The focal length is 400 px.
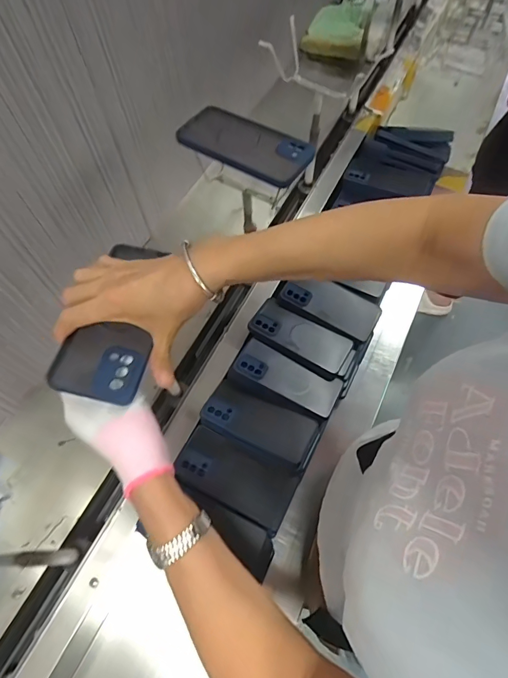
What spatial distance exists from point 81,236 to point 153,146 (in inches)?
8.02

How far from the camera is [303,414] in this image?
58.3cm

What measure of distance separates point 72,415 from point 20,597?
343mm

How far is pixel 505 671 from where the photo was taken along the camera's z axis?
0.516ft

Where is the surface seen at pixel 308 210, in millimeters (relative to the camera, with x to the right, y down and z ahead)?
(116, -273, 852)

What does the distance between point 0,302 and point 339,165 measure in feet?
2.268

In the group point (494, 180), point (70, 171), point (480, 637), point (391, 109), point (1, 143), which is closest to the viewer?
point (480, 637)

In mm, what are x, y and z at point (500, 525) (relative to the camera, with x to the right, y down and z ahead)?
(115, 87, 188)

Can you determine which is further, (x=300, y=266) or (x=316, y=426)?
(x=316, y=426)

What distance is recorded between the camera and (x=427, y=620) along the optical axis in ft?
0.628

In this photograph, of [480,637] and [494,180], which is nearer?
[480,637]

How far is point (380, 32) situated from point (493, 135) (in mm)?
423

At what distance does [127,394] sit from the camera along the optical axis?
343mm

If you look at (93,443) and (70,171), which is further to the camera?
(70,171)

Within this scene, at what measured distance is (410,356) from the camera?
1.528 m

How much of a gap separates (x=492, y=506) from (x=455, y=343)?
139.8 cm

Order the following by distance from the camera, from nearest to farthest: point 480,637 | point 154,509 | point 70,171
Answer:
point 480,637 < point 154,509 < point 70,171

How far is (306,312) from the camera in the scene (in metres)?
0.658

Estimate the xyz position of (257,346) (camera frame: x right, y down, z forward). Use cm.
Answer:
(0.6, 1.2, 63.7)

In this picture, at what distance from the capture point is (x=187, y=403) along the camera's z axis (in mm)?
706

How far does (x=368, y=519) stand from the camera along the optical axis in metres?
0.256

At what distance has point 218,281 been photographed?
0.331 meters

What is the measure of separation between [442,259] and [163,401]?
17.57 inches
